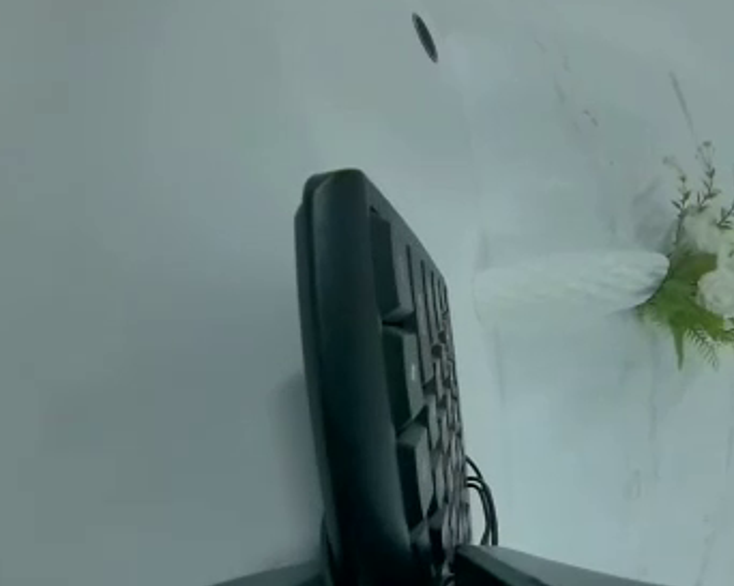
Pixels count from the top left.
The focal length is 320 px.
| the point at [516, 526] distance from viewpoint (centimeters) | 37.2 |
| camera-to-point at [204, 505] distance (centimeters) | 8.3 |
| distance camera to the point at [610, 505] (centimeters) | 30.8 |
| the point at [361, 514] depth (from camera) (centimeters) | 5.8 |
